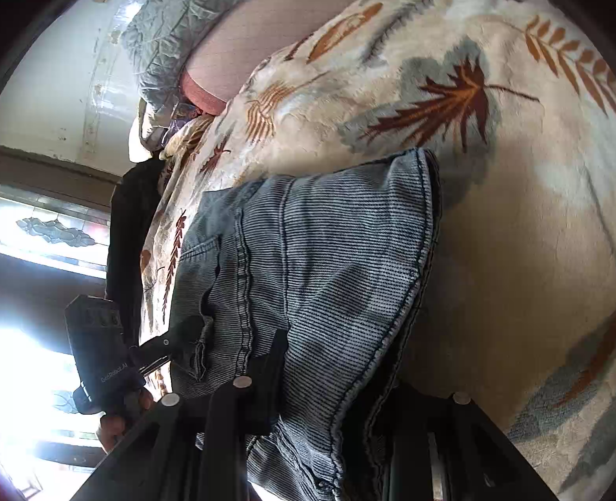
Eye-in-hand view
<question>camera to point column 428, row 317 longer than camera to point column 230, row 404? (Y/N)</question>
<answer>Y</answer>
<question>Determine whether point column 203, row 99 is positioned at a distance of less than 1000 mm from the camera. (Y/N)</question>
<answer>Y</answer>
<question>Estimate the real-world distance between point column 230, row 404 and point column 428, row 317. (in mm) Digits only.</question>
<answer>93</answer>
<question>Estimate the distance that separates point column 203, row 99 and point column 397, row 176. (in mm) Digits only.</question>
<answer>674</answer>
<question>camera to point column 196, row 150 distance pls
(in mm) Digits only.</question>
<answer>544</answer>
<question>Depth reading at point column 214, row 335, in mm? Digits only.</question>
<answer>164</answer>
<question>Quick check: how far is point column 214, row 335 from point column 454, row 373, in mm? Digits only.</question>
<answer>159</answer>
